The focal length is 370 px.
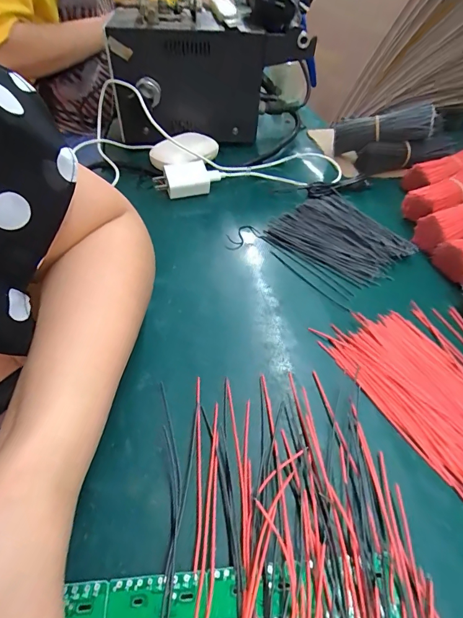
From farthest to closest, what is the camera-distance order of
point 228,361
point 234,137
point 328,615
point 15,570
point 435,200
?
point 234,137 → point 435,200 → point 228,361 → point 328,615 → point 15,570

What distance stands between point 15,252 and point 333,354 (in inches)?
8.96

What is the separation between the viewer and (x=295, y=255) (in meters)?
0.369

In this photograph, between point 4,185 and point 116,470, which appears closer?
point 4,185

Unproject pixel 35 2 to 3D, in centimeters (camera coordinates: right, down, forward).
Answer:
(-32.6, -51.2, 59.7)

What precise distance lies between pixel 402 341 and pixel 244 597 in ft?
0.667

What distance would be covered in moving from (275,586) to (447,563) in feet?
0.315

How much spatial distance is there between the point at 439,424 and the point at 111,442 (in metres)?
0.215

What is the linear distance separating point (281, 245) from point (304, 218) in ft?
0.166

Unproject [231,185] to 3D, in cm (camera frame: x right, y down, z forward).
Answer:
(0.0, -15.2, 44.5)

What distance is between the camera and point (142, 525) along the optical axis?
0.691ft

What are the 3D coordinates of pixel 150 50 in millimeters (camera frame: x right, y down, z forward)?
(-90, -290, 403)

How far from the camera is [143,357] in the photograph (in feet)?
0.931

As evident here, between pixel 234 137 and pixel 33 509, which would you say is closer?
pixel 33 509

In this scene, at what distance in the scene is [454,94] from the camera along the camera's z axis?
1.982ft

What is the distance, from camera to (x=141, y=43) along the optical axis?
39.8cm

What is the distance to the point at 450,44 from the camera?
0.558 m

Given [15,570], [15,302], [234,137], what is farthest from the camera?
[234,137]

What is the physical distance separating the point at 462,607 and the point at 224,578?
0.122 metres

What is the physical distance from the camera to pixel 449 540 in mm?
212

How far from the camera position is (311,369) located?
281mm

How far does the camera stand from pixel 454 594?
0.198 meters

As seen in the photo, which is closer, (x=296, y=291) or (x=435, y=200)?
(x=296, y=291)
